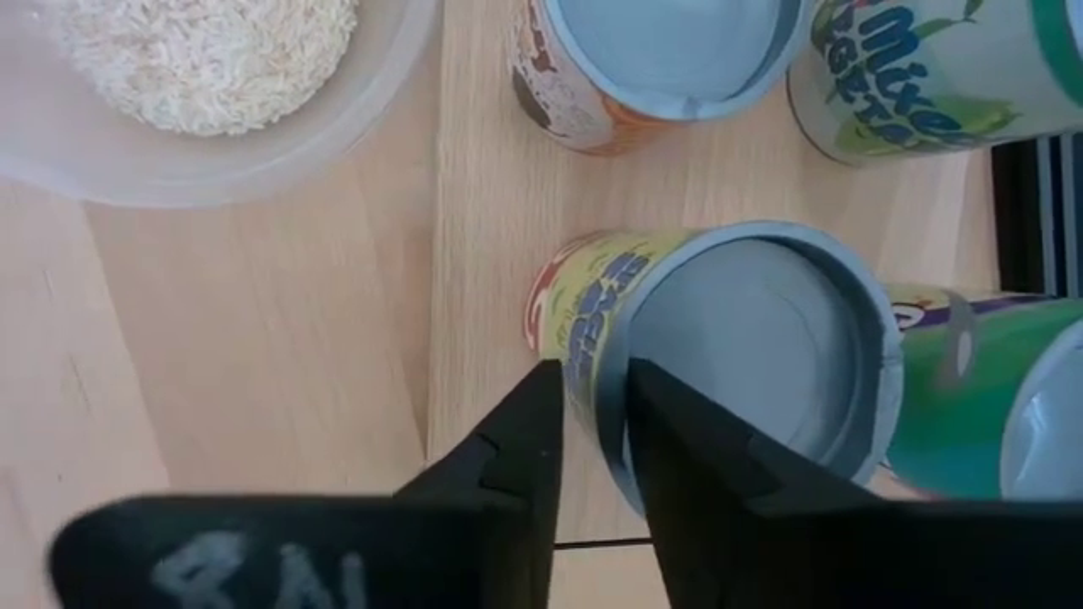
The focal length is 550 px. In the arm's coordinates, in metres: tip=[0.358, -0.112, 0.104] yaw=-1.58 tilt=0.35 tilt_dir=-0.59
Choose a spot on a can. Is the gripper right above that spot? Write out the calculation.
Can: at (747, 303)
Going straight down, the gripper lands at: (594, 398)
Gap right in the picture: about 0.031 m
Gap up in the picture: about 0.018 m
Picture right, in the arm's axes = (cos(yaw), sin(yaw)) = (cos(-1.58), sin(-1.58)) = (-0.009, -1.000)
Picture up, in the arm's axes = (-sin(yaw), cos(yaw)) = (1.000, -0.009)
Move = gap right * picture right + gap up * picture up = 0.031 * (-0.009, -1.000) + 0.018 * (1.000, -0.009) = (0.018, -0.031) m
Goal = tip + move = (0.358, -0.112) + (0.018, -0.031) = (0.376, -0.143) m
Distance to move = sqrt(0.018^2 + (-0.031)^2) = 0.036 m
Lined up (within 0.02 m)? 0.036 >= 0.02, so no
